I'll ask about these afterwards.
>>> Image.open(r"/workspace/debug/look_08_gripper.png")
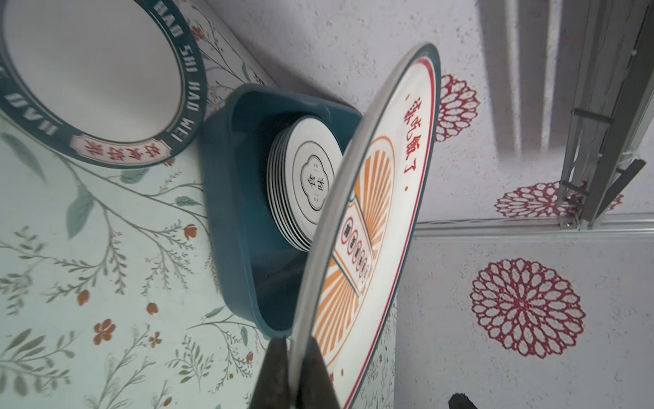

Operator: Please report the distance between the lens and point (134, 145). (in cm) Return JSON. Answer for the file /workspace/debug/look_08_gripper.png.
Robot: {"answer_cm": 22.8}
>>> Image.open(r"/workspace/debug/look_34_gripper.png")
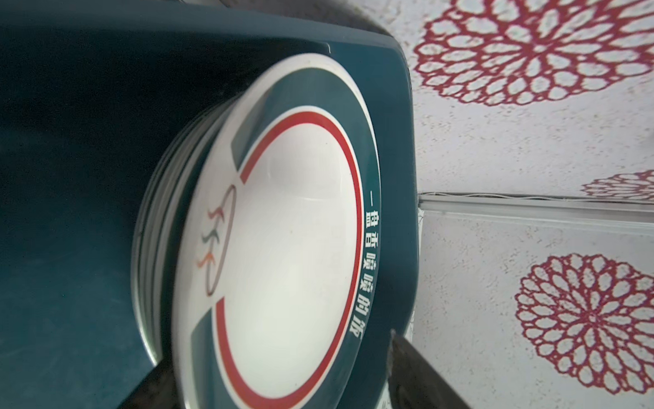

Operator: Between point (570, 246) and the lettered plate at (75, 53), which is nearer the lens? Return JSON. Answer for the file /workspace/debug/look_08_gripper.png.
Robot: {"answer": "lettered plate at (75, 53)"}
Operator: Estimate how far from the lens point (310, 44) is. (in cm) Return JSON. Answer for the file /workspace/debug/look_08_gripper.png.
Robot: {"answer_cm": 39.3}
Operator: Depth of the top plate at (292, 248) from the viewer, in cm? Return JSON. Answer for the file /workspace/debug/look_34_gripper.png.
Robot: {"answer_cm": 15.0}
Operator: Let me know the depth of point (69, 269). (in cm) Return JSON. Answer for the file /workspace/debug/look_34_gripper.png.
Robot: {"answer_cm": 10.4}
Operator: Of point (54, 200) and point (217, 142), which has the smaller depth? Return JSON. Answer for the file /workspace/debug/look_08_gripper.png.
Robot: {"answer": "point (54, 200)"}
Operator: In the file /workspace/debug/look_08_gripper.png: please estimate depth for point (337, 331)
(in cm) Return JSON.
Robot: {"answer_cm": 15.4}
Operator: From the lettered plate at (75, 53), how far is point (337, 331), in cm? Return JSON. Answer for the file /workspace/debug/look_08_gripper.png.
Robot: {"answer_cm": 27.9}
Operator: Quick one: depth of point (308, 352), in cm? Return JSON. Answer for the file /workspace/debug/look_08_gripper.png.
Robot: {"answer_cm": 7.8}
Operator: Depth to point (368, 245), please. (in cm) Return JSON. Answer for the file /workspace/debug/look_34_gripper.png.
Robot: {"answer_cm": 23.4}
